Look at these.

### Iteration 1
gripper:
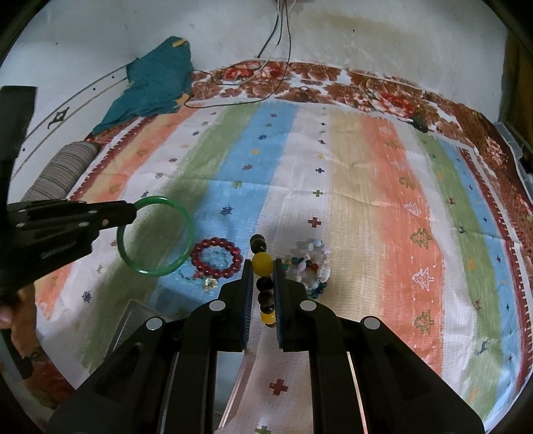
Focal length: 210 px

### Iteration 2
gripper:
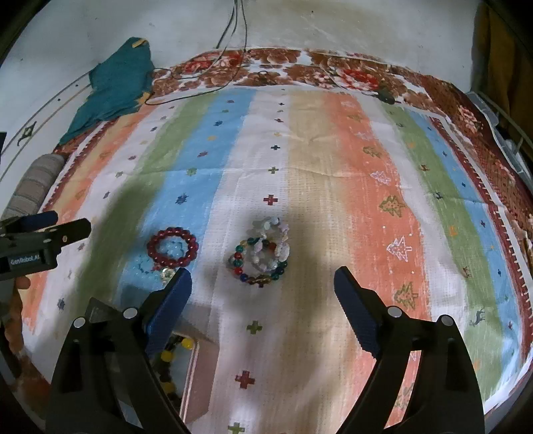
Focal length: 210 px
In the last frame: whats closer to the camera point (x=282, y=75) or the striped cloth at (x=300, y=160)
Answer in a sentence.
That's the striped cloth at (x=300, y=160).

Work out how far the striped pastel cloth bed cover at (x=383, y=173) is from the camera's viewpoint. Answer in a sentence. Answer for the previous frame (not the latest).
The depth is 368 mm.

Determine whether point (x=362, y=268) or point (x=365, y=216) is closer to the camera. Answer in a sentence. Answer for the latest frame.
That's point (x=362, y=268).

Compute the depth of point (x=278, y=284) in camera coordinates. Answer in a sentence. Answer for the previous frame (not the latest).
Its depth is about 92 mm.

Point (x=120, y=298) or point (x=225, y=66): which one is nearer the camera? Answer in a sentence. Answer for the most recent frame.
Point (x=120, y=298) is nearer.

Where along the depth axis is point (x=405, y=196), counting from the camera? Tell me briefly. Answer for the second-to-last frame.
327 mm or so.

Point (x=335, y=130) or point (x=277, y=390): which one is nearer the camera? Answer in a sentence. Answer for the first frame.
I'd say point (x=277, y=390).

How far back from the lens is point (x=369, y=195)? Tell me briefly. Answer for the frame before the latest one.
334 mm or so.

